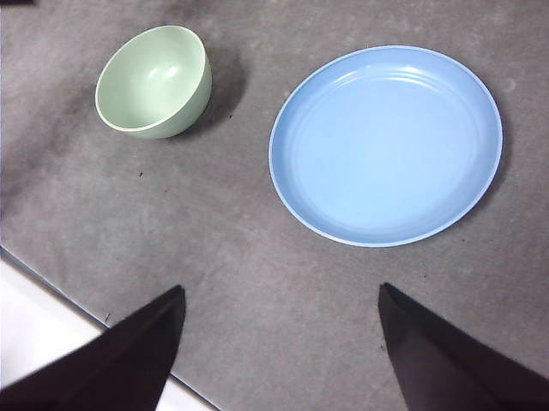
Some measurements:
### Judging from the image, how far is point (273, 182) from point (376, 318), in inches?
around 6.4 inches

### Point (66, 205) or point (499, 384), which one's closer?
point (499, 384)

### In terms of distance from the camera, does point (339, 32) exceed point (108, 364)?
yes

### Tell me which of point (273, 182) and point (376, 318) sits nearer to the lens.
point (376, 318)

